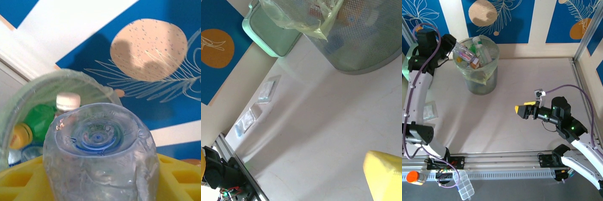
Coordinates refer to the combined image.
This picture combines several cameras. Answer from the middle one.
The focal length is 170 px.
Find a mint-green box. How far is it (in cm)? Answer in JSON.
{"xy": [274, 37], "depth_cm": 70.8}
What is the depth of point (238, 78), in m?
0.79
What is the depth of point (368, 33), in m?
0.34
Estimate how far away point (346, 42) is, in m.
0.36
